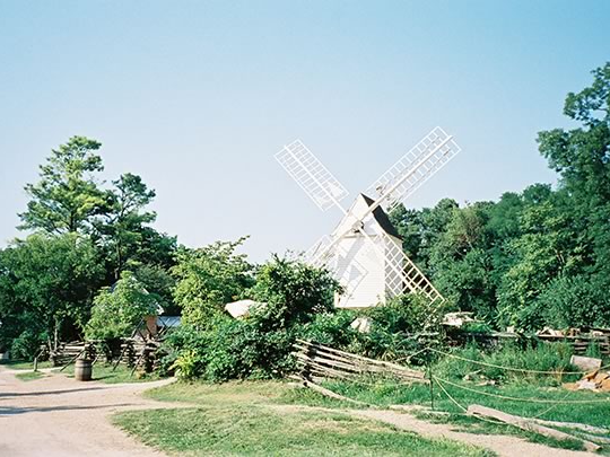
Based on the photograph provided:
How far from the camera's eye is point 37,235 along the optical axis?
38.3 meters

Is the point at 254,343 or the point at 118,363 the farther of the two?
the point at 118,363

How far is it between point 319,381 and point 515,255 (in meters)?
33.9

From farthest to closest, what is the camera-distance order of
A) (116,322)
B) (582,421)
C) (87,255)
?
(87,255), (116,322), (582,421)

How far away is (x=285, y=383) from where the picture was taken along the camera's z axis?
53.7 feet

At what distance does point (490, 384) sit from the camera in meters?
15.4

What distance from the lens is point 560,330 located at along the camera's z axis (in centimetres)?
2485

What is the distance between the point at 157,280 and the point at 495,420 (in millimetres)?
39378

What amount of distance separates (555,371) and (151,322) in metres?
27.0

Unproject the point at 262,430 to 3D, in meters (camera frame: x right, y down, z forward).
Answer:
(-0.70, 3.35, 10.15)

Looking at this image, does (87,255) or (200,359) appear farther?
(87,255)

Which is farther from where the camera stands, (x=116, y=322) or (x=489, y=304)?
(x=489, y=304)

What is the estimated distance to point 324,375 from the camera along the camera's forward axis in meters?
16.0

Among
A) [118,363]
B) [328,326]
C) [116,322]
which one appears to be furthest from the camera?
[116,322]

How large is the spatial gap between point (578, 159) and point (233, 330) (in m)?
22.2

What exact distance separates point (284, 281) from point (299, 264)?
0.91 m

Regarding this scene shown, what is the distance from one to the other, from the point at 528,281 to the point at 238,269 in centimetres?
1993

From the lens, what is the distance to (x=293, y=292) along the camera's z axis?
19.1 metres

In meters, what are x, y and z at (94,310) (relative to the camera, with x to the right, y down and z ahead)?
(-10.97, 4.30, 31.82)

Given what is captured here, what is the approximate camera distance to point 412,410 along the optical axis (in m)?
12.1

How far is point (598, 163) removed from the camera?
3136 cm

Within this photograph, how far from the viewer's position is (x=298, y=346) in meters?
16.8

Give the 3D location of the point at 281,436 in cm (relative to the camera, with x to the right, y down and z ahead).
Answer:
(-37, 328, 967)
